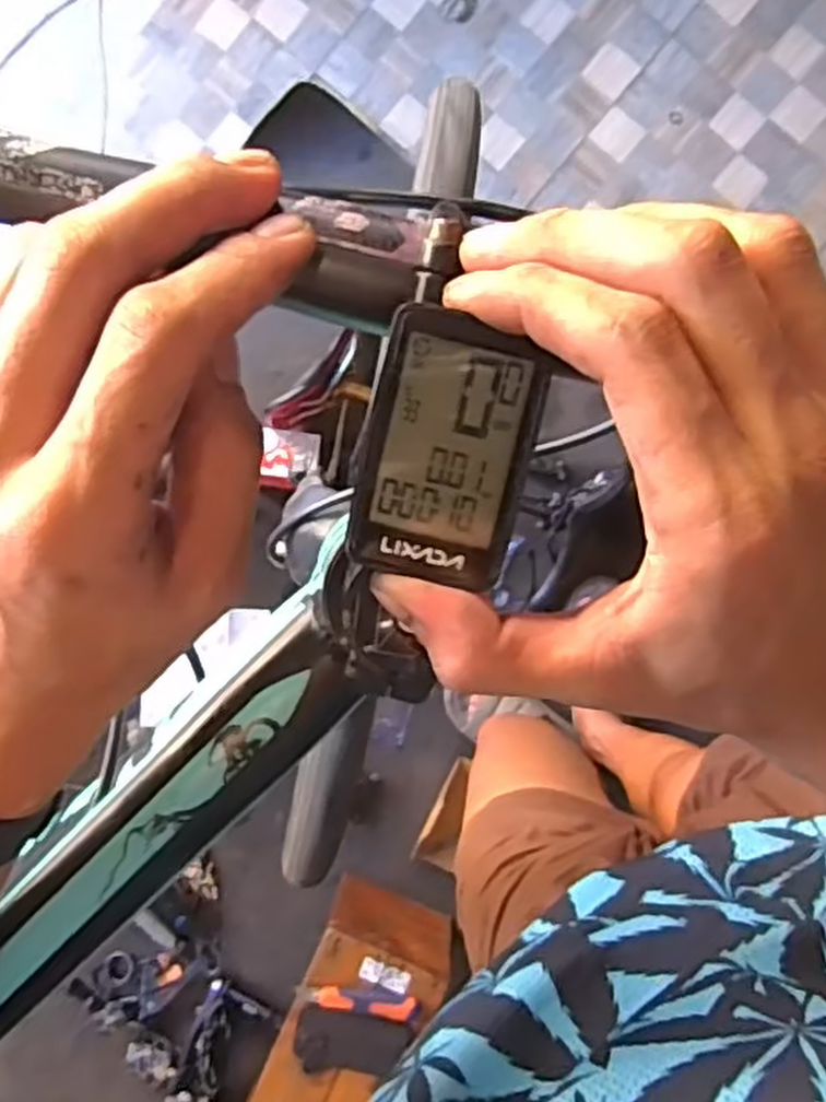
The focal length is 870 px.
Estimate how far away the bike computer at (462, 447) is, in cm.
21.0
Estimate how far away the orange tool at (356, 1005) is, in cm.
127.7
